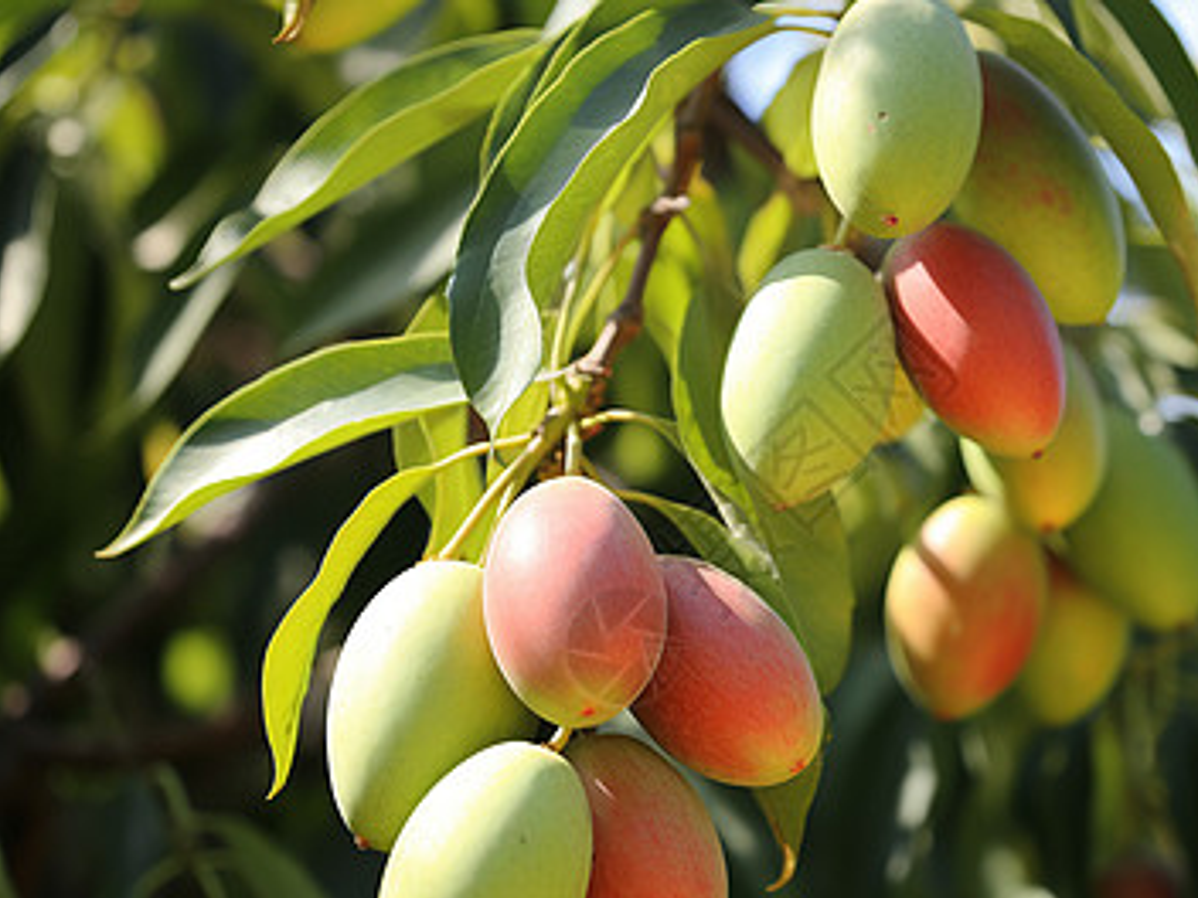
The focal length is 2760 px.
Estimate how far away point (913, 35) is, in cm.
80.5
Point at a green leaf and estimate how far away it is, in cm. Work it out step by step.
Position in the image: (376, 137)
Edge pixels: (175, 284), (536, 32)
Span in the image = √((536 − 175)² + (284 − 32)²) = 440 px
True span ≈ 14.9 cm
Distance = focal length × true span ÷ span in the image = 2760 × 14.9 ÷ 440 = 93.5 cm
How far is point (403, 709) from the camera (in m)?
0.747
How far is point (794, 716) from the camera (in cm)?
77.1
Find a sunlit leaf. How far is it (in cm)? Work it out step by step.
Position in the image: (294, 423)
Edge pixels: (100, 552), (447, 345)
Span in the image = √((447 − 100)² + (552 − 345)²) = 404 px
True span ≈ 12.7 cm
Distance = focal length × true span ÷ span in the image = 2760 × 12.7 ÷ 404 = 86.8 cm
